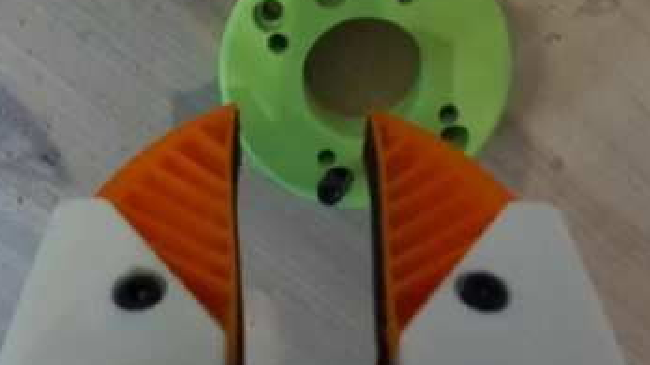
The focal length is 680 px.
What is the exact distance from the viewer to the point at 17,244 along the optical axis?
0.807 feet

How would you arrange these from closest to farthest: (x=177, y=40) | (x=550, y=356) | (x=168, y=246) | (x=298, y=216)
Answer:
(x=550, y=356) → (x=168, y=246) → (x=177, y=40) → (x=298, y=216)

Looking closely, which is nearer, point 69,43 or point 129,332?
point 129,332

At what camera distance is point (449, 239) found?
5.40 inches

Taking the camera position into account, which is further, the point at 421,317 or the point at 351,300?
the point at 351,300

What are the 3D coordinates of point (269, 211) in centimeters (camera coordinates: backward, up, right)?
(-24.1, -1.0, -2.0)

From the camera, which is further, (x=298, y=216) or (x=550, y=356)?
(x=298, y=216)

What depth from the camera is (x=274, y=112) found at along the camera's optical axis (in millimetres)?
211

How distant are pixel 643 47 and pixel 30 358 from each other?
0.195 m

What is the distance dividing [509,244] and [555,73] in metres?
0.107

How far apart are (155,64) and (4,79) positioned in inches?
2.02

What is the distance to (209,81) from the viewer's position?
0.220 m

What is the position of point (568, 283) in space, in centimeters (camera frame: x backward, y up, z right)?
(-12.3, -1.7, 4.2)

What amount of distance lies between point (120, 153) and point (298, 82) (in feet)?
0.233

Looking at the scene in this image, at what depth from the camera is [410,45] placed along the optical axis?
213mm

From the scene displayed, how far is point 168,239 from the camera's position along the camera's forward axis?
0.136 m

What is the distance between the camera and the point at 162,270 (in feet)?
0.404

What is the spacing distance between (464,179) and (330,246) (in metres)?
0.103

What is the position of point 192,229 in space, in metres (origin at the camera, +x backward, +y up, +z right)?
(-0.139, -0.010, -0.027)

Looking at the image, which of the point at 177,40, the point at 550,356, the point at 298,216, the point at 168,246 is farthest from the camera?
the point at 298,216

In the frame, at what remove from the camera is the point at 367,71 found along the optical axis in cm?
21.6

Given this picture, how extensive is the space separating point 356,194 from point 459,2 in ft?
0.228

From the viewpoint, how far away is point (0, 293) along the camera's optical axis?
255 mm
